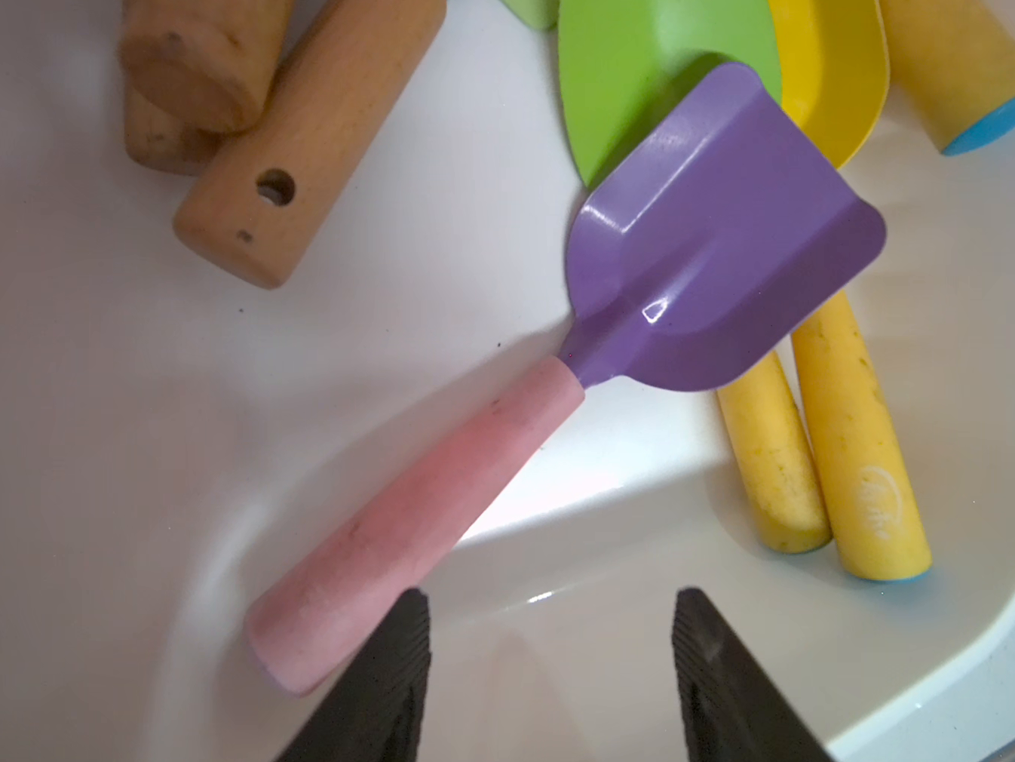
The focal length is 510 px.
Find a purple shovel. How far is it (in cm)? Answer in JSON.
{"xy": [725, 231], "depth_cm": 15.6}
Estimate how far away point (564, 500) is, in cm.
16.3
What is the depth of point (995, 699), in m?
0.262
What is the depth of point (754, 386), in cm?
16.1
